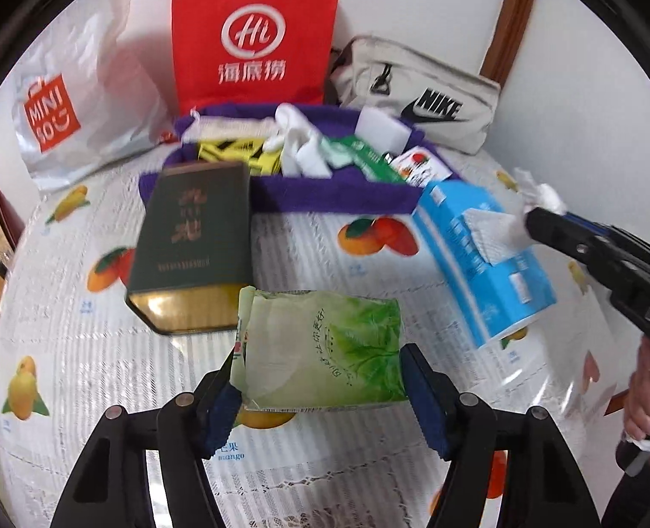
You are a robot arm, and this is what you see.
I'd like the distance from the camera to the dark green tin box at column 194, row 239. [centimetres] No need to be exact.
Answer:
14 centimetres
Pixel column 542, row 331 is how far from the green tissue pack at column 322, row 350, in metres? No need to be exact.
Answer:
0.27 metres
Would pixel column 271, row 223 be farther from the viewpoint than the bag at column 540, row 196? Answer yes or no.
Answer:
Yes
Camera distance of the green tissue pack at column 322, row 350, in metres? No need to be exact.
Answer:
0.10 metres
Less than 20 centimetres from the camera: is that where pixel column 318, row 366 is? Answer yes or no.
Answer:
Yes
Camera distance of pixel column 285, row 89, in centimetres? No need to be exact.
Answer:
33 centimetres
